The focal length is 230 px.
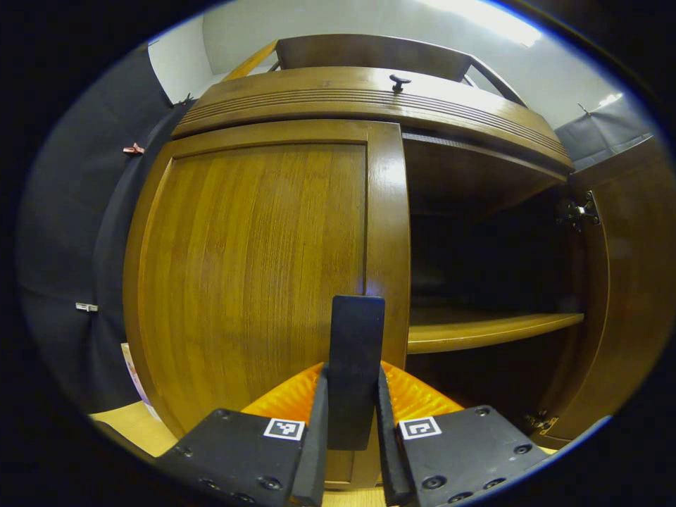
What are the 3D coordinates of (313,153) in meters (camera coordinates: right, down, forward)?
(-0.023, -0.102, 0.185)

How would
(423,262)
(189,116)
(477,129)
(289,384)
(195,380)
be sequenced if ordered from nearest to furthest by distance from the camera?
(289,384), (195,380), (477,129), (189,116), (423,262)

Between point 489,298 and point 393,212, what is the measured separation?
410mm

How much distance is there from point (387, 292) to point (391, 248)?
38 mm

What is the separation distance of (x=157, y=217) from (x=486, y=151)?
37.0 centimetres

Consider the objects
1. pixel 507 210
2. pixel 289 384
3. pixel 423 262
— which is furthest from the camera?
pixel 423 262

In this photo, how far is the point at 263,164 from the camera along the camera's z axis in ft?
0.606

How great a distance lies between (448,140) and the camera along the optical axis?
0.646 ft

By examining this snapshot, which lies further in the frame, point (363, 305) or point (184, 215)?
point (184, 215)

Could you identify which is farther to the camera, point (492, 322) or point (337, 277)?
point (492, 322)

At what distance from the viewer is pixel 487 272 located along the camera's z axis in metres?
0.432

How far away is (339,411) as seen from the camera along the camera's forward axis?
0.107 m

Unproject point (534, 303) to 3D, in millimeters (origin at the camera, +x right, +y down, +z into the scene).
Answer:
(332, 95, 266)

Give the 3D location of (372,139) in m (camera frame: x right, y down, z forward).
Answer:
(0.031, -0.122, 0.184)

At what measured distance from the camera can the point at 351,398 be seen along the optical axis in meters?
0.109

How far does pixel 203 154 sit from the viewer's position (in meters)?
0.188

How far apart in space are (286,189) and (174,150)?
0.170m

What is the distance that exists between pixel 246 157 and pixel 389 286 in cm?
18.5

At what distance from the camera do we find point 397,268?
0.540 ft

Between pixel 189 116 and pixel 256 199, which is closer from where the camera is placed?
pixel 256 199

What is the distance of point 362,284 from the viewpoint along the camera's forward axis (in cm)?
16.5

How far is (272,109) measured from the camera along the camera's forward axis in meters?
0.194

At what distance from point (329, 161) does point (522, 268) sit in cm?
38.6
